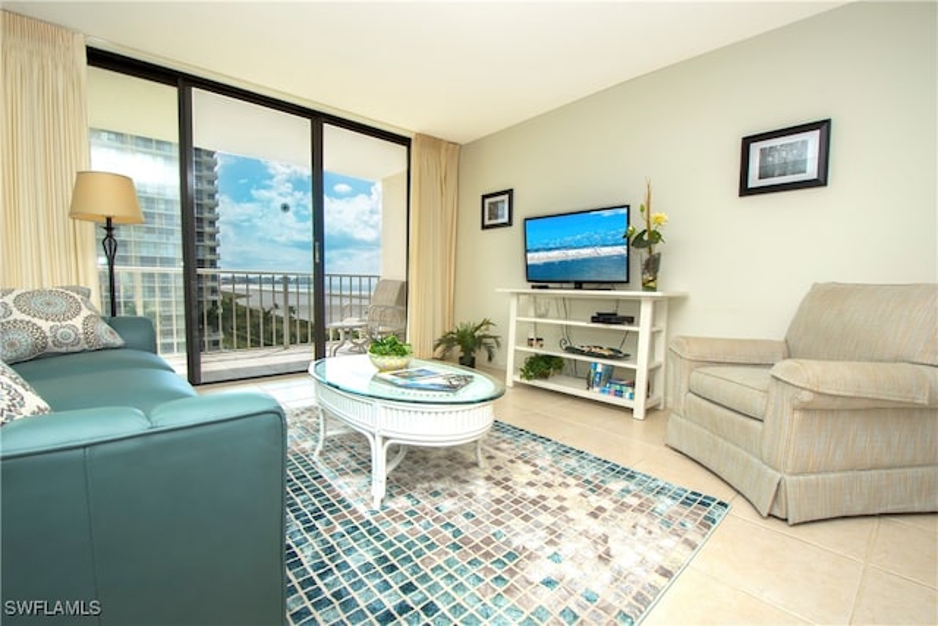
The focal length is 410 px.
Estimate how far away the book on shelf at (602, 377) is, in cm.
286.7
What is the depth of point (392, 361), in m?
1.975
